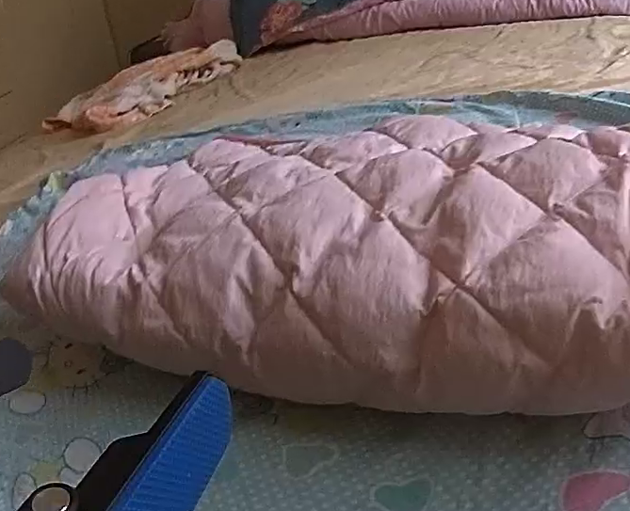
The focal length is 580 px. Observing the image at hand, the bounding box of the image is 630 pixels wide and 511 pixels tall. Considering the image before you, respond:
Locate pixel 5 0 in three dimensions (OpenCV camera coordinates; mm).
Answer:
(-1508, -1094, 2205)

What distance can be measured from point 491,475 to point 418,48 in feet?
3.606

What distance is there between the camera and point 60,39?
2587mm

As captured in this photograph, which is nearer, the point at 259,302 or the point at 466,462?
the point at 466,462

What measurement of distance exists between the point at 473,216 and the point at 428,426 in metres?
0.122

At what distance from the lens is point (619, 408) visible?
28.2cm

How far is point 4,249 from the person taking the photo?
751mm

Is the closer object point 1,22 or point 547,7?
point 547,7

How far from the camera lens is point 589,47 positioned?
0.967m

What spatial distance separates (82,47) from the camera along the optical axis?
9.001ft

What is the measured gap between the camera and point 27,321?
20.10 inches

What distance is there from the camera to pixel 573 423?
284mm

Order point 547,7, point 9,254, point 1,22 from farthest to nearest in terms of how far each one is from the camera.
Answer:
point 1,22 > point 547,7 > point 9,254

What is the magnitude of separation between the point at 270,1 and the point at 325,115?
2.880 feet

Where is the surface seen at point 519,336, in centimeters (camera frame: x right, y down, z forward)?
(9.4, 3.9, 25.6)

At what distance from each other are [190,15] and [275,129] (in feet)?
4.080

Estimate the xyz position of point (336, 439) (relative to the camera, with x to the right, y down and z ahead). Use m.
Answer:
(0.009, 0.108, 0.330)

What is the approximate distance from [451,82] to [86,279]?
0.725 m

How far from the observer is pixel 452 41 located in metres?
1.208

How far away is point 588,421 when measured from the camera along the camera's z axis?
0.927 ft

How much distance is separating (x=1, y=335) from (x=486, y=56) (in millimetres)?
930

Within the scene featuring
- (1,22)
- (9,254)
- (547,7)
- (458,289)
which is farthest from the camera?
(1,22)

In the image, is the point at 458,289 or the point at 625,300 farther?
the point at 458,289
